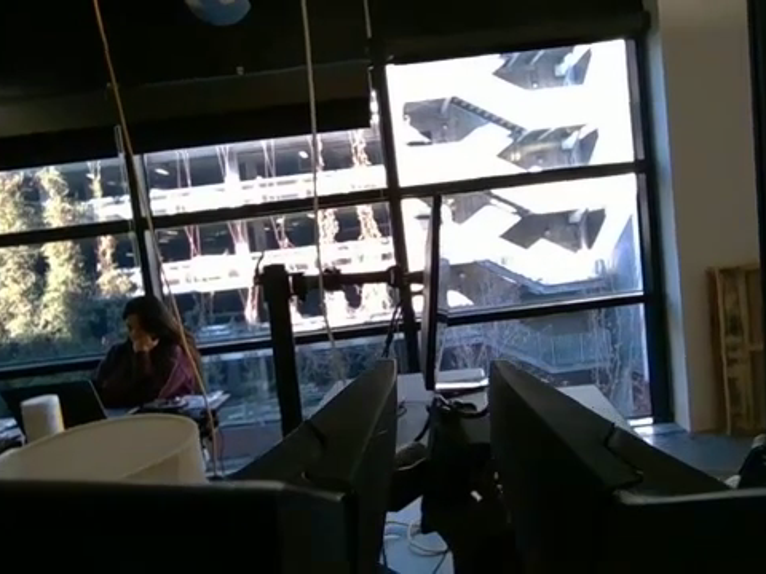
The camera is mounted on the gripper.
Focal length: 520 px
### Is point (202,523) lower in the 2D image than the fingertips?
Yes.

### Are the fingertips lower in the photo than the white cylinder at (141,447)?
No.

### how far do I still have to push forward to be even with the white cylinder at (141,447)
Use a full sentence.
Looking down the gripper's axis, the fingertips are behind the white cylinder at (141,447) by 283 mm.

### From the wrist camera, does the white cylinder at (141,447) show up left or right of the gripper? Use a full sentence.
Relative to the gripper, the white cylinder at (141,447) is on the left.

